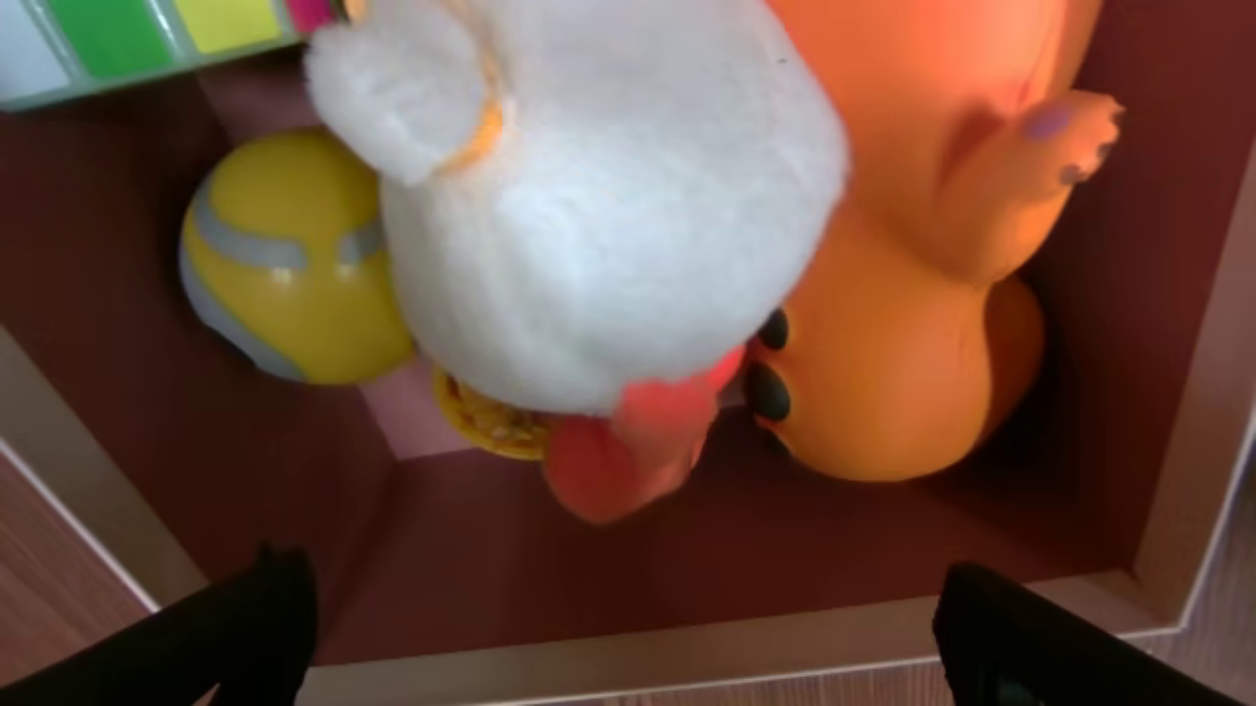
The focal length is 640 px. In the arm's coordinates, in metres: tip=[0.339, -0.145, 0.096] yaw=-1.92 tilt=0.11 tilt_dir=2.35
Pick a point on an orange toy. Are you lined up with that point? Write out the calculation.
Orange toy: at (925, 336)
Spot straight below the gripper: (632, 467)
Gap right in the picture: about 0.052 m
Gap up in the picture: about 0.021 m
Picture right, in the arm's axes = (cos(yaw), sin(yaw)) = (cos(-1.92), sin(-1.92)) = (-0.342, -0.940)
Picture up, in the arm's axes = (-sin(yaw), cos(yaw)) = (0.940, -0.342)
Move = gap right * picture right + gap up * picture up = 0.052 * (-0.342, -0.940) + 0.021 * (0.940, -0.342) = (0.002, -0.056) m
New position = tip + move = (0.339, -0.145) + (0.002, -0.056) = (0.341, -0.201) m
Length of the move = sqrt(0.002^2 + (-0.056)^2) = 0.056 m
Lined up (within 0.02 m)? 0.056 >= 0.02, so no
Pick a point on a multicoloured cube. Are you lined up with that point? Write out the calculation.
Multicoloured cube: at (138, 30)
Spot straight below the gripper: (632, 467)
Gap right in the picture: about -0.080 m
Gap up in the picture: about 0.070 m
Picture right, in the arm's axes = (cos(yaw), sin(yaw)) = (cos(-1.92), sin(-1.92)) = (-0.342, -0.940)
Picture up, in the arm's axes = (-sin(yaw), cos(yaw)) = (0.940, -0.342)
Move = gap right * picture right + gap up * picture up = -0.080 * (-0.342, -0.940) + 0.070 * (0.940, -0.342) = (0.093, 0.051) m
New position = tip + move = (0.339, -0.145) + (0.093, 0.051) = (0.432, -0.094) m
Length of the move = sqrt(0.093^2 + 0.051^2) = 0.106 m
Lined up (within 0.02 m)? 0.106 >= 0.02, so no
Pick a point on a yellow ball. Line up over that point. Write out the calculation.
Yellow ball: at (293, 255)
Spot straight below the gripper: (632, 467)
Gap right in the picture: about -0.066 m
Gap up in the picture: about 0.031 m
Picture right, in the arm's axes = (cos(yaw), sin(yaw)) = (cos(-1.92), sin(-1.92)) = (-0.342, -0.940)
Picture up, in the arm's axes = (-sin(yaw), cos(yaw)) = (0.940, -0.342)
Move = gap right * picture right + gap up * picture up = -0.066 * (-0.342, -0.940) + 0.031 * (0.940, -0.342) = (0.052, 0.051) m
New position = tip + move = (0.339, -0.145) + (0.052, 0.051) = (0.391, -0.094) m
Length of the move = sqrt(0.052^2 + 0.051^2) = 0.073 m
Already lined up (within 0.02 m)? 0.073 >= 0.02, so no
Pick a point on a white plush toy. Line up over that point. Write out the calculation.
White plush toy: at (572, 177)
Spot straight below the gripper: (632, 467)
Gap right in the picture: about -0.008 m
Gap up in the picture: about 0.055 m
Picture right, in the arm's axes = (cos(yaw), sin(yaw)) = (cos(-1.92), sin(-1.92)) = (-0.342, -0.940)
Picture up, in the arm's axes = (-sin(yaw), cos(yaw)) = (0.940, -0.342)
Move = gap right * picture right + gap up * picture up = -0.008 * (-0.342, -0.940) + 0.055 * (0.940, -0.342) = (0.054, -0.011) m
New position = tip + move = (0.339, -0.145) + (0.054, -0.011) = (0.393, -0.156) m
Length of the move = sqrt(0.054^2 + (-0.011)^2) = 0.055 m
Already lined up (within 0.02 m)? 0.055 >= 0.02, so no
